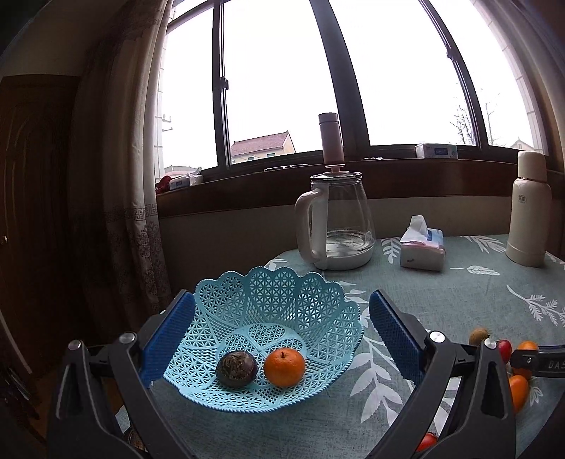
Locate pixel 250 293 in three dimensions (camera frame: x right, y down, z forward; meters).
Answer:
(-0.043, 0.087, 0.299)

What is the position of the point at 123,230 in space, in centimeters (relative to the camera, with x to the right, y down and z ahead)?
(-72.1, -0.8, 80.7)

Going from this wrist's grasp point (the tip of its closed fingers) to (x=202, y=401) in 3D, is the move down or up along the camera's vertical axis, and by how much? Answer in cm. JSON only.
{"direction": "down", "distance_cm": 8.8}

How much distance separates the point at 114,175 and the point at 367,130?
108.1 centimetres

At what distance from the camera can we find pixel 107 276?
0.930 m

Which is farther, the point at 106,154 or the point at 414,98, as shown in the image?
the point at 106,154

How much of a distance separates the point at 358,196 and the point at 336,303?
252 millimetres

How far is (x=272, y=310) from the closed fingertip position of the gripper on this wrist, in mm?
172

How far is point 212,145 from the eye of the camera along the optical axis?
34.34 inches

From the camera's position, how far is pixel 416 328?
0.234 feet

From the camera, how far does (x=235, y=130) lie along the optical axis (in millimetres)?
860

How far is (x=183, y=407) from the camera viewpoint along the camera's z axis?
138 millimetres

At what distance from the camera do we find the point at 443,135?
597mm

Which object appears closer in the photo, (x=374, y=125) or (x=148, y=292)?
(x=374, y=125)

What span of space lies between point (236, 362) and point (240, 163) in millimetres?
805

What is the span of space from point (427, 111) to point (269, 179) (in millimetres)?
669

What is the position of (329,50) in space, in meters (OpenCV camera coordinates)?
(0.197, -0.731, 0.635)

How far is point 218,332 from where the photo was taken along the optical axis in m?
0.252

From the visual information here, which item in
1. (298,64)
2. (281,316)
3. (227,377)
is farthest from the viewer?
(298,64)

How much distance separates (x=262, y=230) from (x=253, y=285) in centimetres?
43.6

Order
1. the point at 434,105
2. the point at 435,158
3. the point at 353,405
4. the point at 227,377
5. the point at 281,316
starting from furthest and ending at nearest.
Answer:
the point at 434,105 → the point at 435,158 → the point at 281,316 → the point at 227,377 → the point at 353,405

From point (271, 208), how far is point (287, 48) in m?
0.721

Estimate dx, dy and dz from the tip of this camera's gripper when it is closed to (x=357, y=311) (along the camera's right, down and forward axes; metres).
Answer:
(0.077, 0.045, 0.068)

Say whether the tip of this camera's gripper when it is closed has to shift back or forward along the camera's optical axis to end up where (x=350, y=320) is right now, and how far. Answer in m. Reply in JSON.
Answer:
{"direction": "forward", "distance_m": 0.070}

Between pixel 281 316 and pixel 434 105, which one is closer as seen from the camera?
pixel 281 316

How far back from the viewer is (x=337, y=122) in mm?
600

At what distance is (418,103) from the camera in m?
0.598
